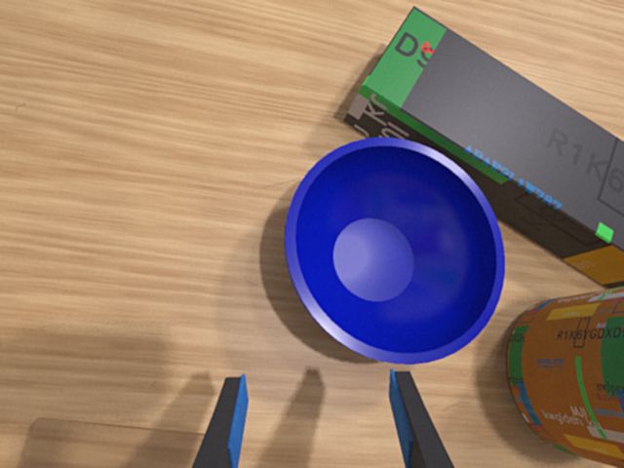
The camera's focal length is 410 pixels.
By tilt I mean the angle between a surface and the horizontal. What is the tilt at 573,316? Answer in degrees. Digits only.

90

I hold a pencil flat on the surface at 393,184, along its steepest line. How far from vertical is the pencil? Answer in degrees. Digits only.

45

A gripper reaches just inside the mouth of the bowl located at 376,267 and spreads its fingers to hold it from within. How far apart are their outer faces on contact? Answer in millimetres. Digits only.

89

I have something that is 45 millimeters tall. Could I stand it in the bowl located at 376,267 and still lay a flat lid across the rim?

Nope.

